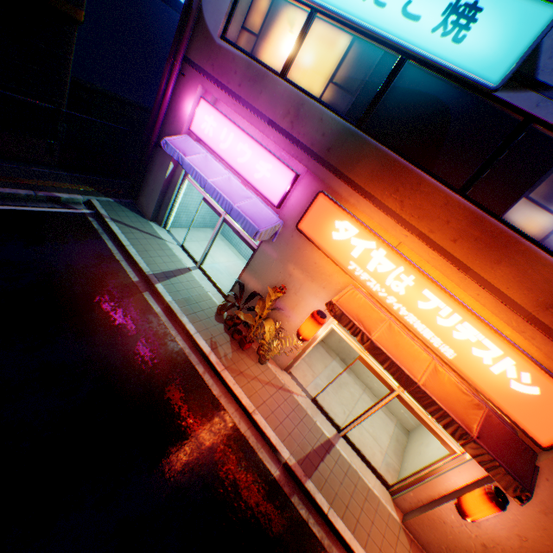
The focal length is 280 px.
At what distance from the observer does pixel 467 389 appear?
245 inches

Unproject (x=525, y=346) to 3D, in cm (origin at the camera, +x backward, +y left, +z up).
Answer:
(-570, -514, -143)

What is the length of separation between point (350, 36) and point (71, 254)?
31.7ft

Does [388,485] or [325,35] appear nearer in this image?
[325,35]

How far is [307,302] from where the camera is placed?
26.7 feet

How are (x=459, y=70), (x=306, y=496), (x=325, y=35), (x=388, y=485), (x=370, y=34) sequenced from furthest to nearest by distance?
(x=388, y=485), (x=325, y=35), (x=306, y=496), (x=370, y=34), (x=459, y=70)

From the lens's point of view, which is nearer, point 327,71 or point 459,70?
point 459,70

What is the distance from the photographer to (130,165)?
1273 centimetres

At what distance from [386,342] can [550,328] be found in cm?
288

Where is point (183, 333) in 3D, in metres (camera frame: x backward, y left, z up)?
(-8.26, 2.77, -1.72)

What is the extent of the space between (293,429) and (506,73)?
8.93 m

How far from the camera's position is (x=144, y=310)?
8.18m

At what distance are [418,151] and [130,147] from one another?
26946mm

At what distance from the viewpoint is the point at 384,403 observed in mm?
7367

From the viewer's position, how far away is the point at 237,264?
40.9 ft

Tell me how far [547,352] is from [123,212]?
13.1 meters

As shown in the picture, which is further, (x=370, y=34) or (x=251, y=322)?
(x=251, y=322)

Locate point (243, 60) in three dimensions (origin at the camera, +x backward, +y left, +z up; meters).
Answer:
(-7.88, 0.95, 6.17)

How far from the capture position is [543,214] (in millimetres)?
5355

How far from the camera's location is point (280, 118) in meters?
7.49

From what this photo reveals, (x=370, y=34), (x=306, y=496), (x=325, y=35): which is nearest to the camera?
(x=370, y=34)

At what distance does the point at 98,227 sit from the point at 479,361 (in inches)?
466

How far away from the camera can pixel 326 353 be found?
1095cm
